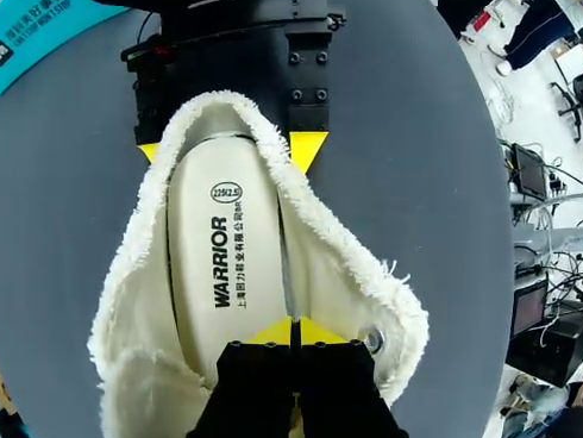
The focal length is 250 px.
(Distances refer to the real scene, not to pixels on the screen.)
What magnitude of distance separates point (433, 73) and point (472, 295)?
201mm

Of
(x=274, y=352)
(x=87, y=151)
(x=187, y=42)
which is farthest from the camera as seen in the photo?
(x=87, y=151)

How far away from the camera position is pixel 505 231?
16.8cm

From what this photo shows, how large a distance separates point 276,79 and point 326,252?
0.138 metres

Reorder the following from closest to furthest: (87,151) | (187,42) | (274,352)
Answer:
(274,352) < (187,42) < (87,151)

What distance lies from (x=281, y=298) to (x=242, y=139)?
81 mm

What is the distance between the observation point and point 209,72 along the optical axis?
16.4cm

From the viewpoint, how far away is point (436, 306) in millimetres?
157

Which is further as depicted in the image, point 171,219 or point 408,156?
point 408,156

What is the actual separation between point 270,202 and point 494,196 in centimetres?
19.6

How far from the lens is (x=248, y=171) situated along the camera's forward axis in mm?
121

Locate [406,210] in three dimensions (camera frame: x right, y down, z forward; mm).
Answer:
(79, -7, 162)

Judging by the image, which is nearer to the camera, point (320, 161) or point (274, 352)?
point (274, 352)

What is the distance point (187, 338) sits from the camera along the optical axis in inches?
4.10

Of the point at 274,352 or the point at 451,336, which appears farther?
the point at 451,336

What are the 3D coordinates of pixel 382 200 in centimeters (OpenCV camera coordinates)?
(6.1, -1.3, 16.2)

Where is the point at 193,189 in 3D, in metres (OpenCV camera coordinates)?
(-0.047, -0.014, 0.115)

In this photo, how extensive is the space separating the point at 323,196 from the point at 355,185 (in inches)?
0.92

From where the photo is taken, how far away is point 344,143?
16.4 centimetres

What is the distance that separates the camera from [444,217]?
164 millimetres

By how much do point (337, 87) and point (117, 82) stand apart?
0.625 feet

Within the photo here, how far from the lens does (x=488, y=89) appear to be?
0.182m

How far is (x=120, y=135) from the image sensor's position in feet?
0.509
